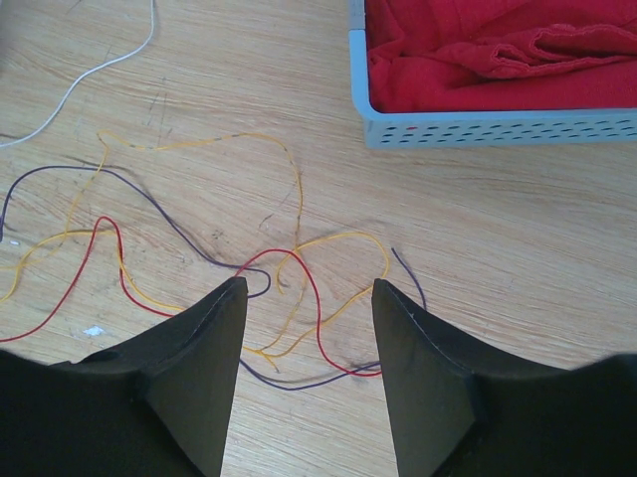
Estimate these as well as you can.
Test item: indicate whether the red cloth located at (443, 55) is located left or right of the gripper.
Right
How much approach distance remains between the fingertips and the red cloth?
0.197 m
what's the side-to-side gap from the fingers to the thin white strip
Left 0.184 m
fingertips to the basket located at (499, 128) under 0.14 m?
No
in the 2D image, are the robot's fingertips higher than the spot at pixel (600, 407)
Yes
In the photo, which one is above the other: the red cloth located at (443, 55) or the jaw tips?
The red cloth located at (443, 55)
